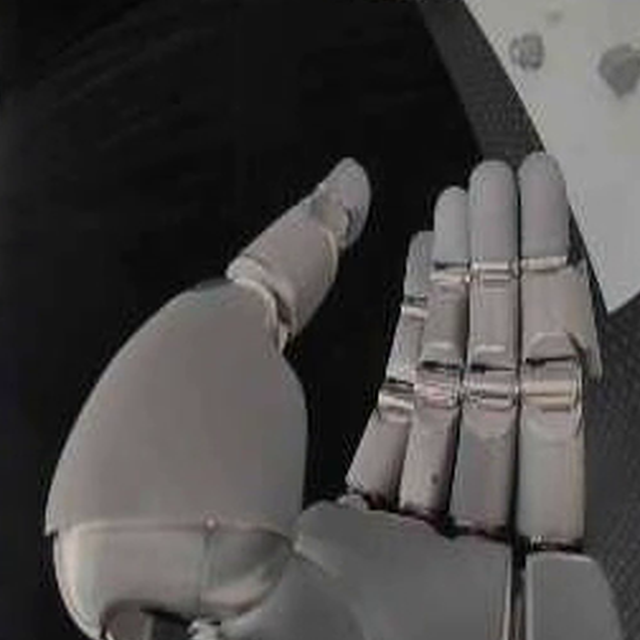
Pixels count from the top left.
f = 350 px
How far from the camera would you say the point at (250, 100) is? It's 915mm away.
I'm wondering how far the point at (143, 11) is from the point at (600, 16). They're about 1852mm apart.
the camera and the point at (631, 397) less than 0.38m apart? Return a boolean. true
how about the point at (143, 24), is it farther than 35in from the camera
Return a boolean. true
